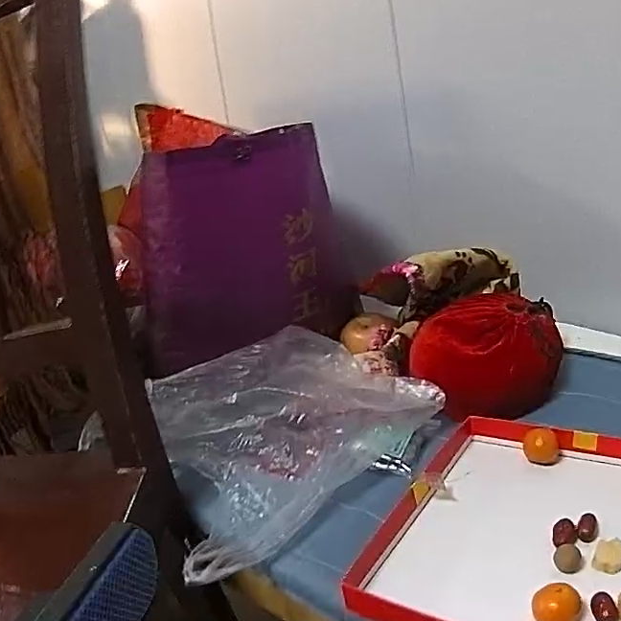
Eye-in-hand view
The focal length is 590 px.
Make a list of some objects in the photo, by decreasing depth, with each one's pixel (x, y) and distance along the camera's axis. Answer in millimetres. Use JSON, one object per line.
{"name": "red velvet pouch", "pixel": [499, 355], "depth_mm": 625}
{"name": "purple paper bag", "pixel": [239, 236], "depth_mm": 624}
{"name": "clear plastic bag", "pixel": [257, 438], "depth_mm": 568}
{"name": "small orange tangerine", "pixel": [540, 446], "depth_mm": 550}

